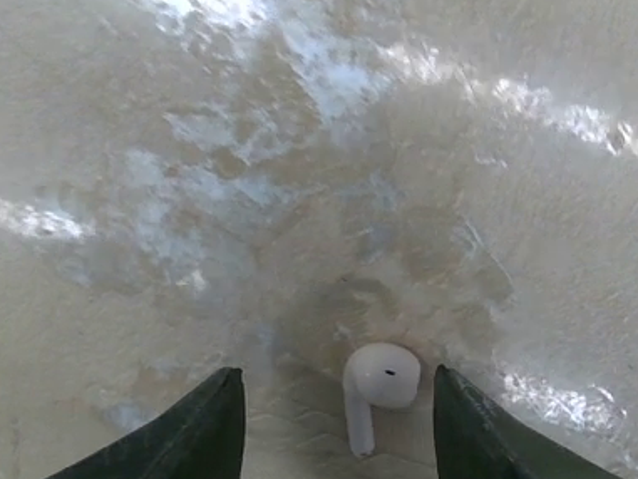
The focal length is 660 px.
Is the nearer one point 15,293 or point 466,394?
point 466,394

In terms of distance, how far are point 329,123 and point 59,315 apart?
86mm

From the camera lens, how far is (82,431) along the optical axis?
0.177 metres

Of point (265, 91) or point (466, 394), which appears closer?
point (466, 394)

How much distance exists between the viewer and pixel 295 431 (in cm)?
17.0

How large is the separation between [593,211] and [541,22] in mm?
44

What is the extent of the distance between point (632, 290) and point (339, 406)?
7.8cm

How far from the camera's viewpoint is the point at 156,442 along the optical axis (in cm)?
9.6

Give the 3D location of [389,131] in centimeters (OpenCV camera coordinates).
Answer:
(1.7, -2.5, 15.6)

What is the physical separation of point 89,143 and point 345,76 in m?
0.065

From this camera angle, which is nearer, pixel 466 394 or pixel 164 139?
pixel 466 394

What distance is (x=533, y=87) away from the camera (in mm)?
151

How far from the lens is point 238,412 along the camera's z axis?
136 mm

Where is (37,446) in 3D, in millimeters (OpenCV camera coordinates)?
(-78, 57, 180)

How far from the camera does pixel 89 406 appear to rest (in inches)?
6.93

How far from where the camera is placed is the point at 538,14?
0.489ft

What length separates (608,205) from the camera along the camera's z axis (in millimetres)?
152

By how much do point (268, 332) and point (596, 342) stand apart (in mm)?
81

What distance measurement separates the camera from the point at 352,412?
164 mm

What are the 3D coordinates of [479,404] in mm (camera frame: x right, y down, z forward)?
(29, 29, 114)
